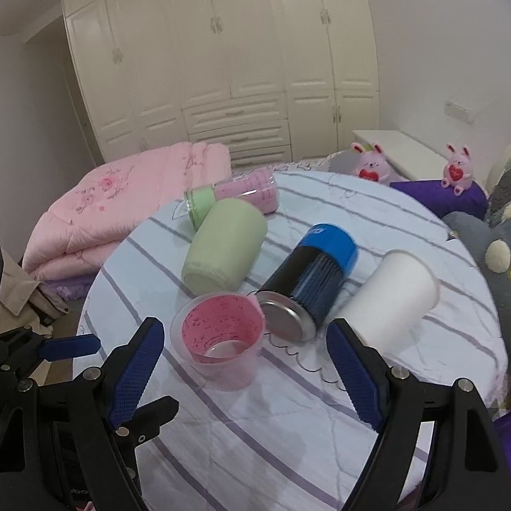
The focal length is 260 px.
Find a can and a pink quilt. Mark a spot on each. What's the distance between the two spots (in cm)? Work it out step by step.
Can: pixel (295, 299), depth: about 19.0 cm
Pink quilt: pixel (72, 241), depth: about 80.8 cm
Offset in the image plane: about 69.0 cm
Depth offset = 80.8 - 19.0 = 61.8 cm
Distance = sqrt(offset in the image plane^2 + depth offset^2) = sqrt(69.0^2 + 61.8^2) = 92.6 cm
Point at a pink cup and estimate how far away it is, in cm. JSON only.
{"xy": [217, 333], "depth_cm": 22.3}
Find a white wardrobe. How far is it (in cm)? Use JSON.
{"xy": [261, 63], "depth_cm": 144.5}
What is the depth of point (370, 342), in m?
0.164
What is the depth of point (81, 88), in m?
1.430
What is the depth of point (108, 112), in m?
1.607
